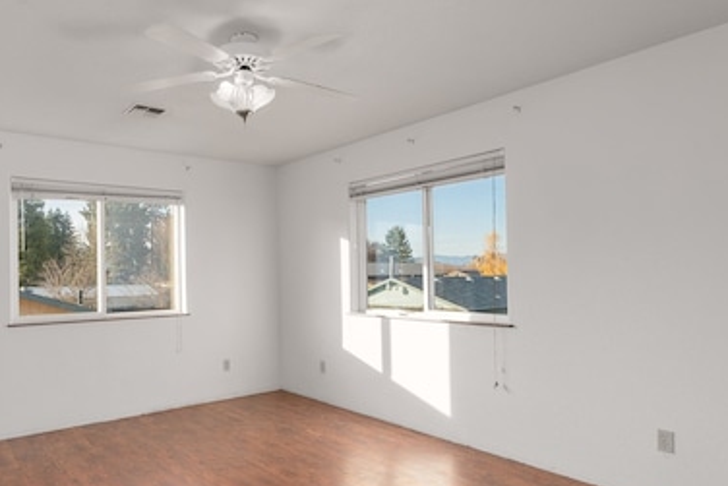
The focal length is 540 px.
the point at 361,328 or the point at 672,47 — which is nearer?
the point at 672,47

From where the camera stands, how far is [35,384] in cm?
398

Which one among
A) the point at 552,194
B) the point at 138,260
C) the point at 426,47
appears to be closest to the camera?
the point at 426,47

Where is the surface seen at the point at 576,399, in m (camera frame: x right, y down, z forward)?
(1.27, 0.98, 3.54)

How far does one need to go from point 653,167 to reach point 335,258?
2733 mm

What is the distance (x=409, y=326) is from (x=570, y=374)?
1.33 meters

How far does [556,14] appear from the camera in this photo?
2793 millimetres

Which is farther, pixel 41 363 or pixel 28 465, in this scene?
pixel 41 363

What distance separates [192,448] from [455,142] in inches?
119

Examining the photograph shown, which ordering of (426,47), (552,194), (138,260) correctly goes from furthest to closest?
(138,260) > (552,194) > (426,47)

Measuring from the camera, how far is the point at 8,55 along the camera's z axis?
264 centimetres

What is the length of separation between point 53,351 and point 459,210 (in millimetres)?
3514

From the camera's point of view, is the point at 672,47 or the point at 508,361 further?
the point at 508,361

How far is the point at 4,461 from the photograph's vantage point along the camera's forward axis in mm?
3318

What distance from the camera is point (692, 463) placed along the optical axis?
10.1ft

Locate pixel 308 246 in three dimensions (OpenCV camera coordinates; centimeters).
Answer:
(-60, 5, 549)

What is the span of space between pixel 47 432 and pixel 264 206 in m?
3.04

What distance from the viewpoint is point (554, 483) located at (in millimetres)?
3430

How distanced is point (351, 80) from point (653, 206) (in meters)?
1.85

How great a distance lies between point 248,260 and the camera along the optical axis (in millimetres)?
5580

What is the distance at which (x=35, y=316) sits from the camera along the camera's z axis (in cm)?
409

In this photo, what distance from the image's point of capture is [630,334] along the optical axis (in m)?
3.35

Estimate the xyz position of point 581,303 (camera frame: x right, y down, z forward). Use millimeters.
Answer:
(1297, 380, 3561)
